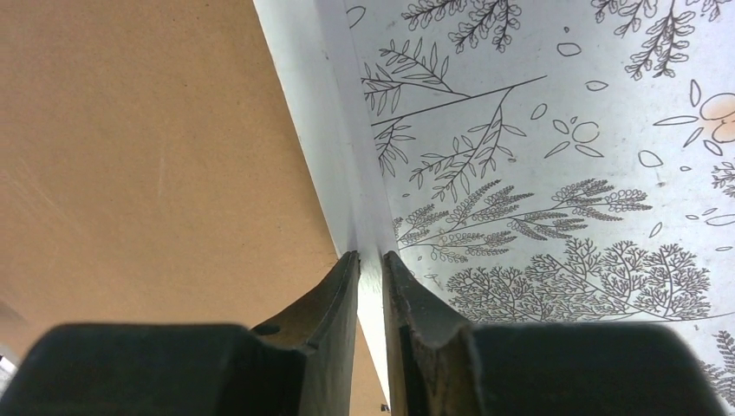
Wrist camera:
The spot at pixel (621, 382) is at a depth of 30 mm.
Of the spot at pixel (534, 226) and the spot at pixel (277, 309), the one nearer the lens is the spot at pixel (534, 226).
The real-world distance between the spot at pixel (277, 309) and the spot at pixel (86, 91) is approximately 131 mm.
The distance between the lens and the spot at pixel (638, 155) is 128 mm.
